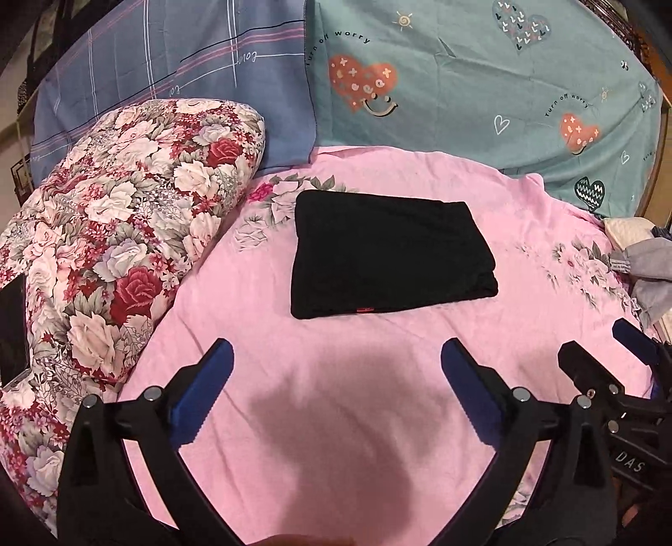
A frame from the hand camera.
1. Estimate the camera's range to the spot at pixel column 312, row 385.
9.6 inches
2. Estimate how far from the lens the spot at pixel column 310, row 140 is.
19.2 inches
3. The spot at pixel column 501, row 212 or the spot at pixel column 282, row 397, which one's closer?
The spot at pixel column 282, row 397
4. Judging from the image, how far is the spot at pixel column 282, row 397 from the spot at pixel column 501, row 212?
19.9 inches
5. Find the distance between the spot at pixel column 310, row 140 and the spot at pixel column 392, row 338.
16.5 inches
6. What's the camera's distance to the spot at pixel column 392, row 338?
11.1 inches
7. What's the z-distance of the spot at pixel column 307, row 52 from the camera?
16.9 inches
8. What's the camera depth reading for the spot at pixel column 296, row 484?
6.6 inches
